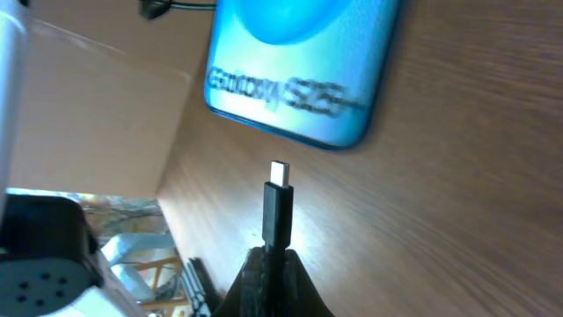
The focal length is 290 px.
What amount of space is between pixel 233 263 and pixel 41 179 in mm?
613

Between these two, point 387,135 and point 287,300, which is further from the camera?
point 387,135

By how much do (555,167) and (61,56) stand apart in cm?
87.6

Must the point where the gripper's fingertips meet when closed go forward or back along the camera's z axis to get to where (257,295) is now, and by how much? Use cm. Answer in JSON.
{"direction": "back", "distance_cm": 3.2}

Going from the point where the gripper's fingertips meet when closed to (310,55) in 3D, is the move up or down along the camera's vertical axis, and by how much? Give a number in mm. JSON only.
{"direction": "up", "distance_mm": 66}

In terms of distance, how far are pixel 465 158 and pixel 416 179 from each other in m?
0.050

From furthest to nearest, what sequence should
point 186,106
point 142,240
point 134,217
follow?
point 134,217
point 142,240
point 186,106

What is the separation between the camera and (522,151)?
0.238 meters

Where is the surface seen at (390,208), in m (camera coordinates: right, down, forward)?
(0.124, 0.057, 0.318)

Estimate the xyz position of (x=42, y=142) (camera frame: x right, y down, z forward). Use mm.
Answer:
(-600, -39, 717)

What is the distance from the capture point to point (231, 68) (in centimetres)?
10.9

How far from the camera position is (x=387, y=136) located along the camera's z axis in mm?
335

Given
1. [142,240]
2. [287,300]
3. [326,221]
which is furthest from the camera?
[142,240]

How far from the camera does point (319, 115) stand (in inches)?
3.33

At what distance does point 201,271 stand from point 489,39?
2.035 feet

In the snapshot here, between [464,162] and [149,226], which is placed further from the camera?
[149,226]

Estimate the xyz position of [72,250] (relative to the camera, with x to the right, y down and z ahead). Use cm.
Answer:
(-17.4, 7.8, 23.8)

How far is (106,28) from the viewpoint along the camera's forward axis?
2.201ft

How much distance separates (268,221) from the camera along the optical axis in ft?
0.300

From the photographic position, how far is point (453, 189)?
0.895 feet

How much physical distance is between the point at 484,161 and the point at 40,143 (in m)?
0.916

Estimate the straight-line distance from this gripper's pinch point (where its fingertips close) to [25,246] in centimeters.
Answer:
23.6

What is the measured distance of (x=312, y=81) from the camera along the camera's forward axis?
0.282 feet

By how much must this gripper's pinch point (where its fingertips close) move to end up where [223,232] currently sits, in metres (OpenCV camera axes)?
(-0.112, 0.115, 0.479)

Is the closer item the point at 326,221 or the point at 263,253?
the point at 263,253

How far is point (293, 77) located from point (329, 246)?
32.1 cm

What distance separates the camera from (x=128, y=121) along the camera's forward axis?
2.588 feet
